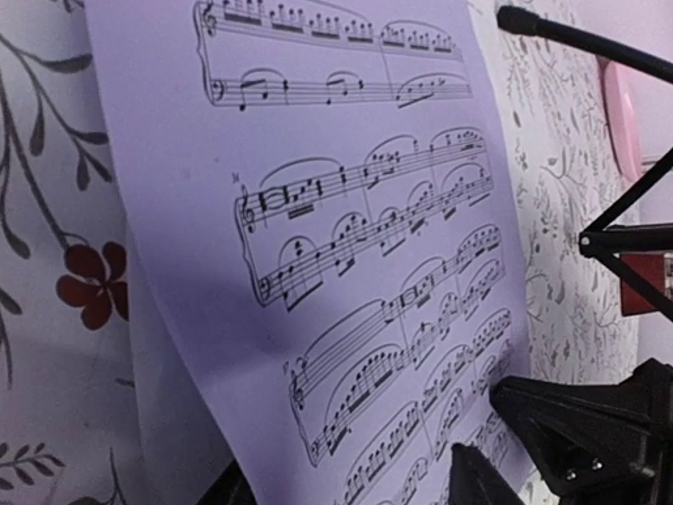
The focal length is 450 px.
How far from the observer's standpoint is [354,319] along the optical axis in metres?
0.134

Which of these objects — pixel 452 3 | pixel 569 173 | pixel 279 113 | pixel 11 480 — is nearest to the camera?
pixel 11 480

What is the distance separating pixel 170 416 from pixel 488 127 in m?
0.197

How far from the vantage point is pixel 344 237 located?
133mm

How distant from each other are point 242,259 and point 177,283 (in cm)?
1.8

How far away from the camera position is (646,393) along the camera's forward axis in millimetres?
179

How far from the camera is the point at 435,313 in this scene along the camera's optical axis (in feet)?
0.557

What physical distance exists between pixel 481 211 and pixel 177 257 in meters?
0.153

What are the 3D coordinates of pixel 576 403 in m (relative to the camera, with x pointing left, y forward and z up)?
(-0.115, 0.185, -0.074)

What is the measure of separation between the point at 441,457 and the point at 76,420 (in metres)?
0.142

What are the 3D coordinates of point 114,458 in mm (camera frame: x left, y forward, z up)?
(49, 82, -45)

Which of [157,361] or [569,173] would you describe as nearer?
[157,361]

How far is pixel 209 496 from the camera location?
7.1cm

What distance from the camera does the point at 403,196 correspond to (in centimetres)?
15.7

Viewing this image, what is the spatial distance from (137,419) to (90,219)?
44mm

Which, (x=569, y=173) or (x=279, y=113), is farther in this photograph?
(x=569, y=173)

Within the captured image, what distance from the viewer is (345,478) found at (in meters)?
0.127

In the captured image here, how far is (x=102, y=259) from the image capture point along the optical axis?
0.276 feet

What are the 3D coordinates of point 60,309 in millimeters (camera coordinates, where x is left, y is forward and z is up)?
(55, 77, -12)

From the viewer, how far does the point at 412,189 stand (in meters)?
0.161

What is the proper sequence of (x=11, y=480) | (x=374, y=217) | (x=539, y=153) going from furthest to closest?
(x=539, y=153) → (x=374, y=217) → (x=11, y=480)

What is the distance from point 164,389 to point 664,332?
901 mm

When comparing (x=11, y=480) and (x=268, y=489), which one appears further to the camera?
(x=268, y=489)
